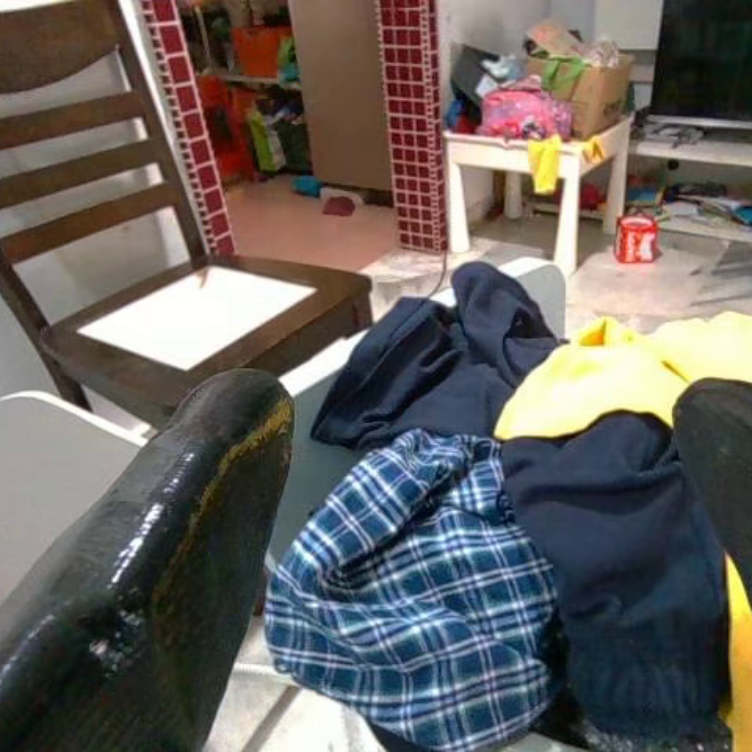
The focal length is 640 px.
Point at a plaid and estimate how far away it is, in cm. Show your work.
Pixel: (412, 596)
Endpoints: (271, 582), (556, 596)
Size in pixels = sqrt((556 - 271)**2 + (596 - 582)**2) = 285 px
Actual size ~ 13.7 cm
Distance from the camera = focal length * actual size / size in pixels = 640 * 13.7 / 285 = 30.8 cm
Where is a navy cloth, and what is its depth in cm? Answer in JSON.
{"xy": [437, 368], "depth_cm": 47.7}
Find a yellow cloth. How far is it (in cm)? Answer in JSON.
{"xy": [614, 368], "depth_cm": 38.0}
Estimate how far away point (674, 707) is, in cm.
27.4
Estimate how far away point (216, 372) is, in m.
0.882
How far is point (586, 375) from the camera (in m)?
0.386
